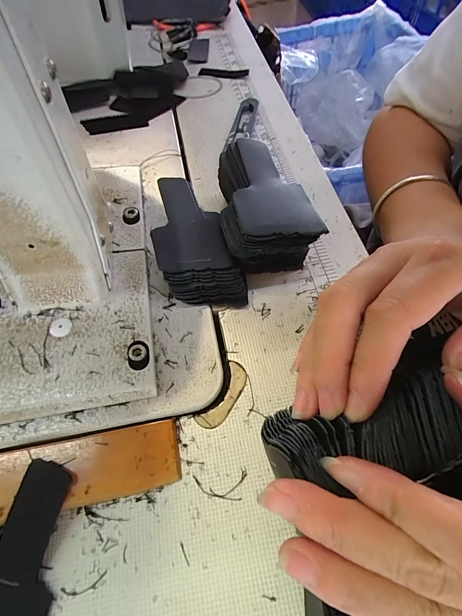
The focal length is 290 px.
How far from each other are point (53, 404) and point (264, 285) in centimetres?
14.5

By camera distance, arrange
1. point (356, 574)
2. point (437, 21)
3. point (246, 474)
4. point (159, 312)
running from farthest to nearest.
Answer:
point (437, 21) > point (159, 312) > point (246, 474) > point (356, 574)

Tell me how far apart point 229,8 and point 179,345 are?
47.7cm

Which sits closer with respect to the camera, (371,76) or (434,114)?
(434,114)

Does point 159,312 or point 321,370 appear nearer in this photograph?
point 321,370

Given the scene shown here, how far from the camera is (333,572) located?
0.092 metres

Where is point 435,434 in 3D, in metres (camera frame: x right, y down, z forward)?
(0.079, 0.049, 0.113)

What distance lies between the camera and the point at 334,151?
758mm

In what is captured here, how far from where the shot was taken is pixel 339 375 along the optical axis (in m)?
0.117

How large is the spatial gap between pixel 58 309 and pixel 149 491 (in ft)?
0.378

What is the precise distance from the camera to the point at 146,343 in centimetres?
17.3

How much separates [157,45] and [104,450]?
469 mm

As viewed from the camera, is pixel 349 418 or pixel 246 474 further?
pixel 246 474

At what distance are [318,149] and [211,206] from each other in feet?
2.267

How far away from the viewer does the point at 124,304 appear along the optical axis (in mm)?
184

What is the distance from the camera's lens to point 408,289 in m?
0.116

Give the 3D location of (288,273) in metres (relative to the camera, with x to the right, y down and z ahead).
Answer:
(0.041, -0.024, 0.209)

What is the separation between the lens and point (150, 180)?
0.254m

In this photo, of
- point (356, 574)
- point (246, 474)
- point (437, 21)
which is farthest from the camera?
point (437, 21)

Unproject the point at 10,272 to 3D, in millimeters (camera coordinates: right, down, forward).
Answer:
(-121, -19, 161)

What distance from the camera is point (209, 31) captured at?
380 mm

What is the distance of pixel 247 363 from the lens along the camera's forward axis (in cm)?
18.1

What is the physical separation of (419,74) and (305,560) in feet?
1.121
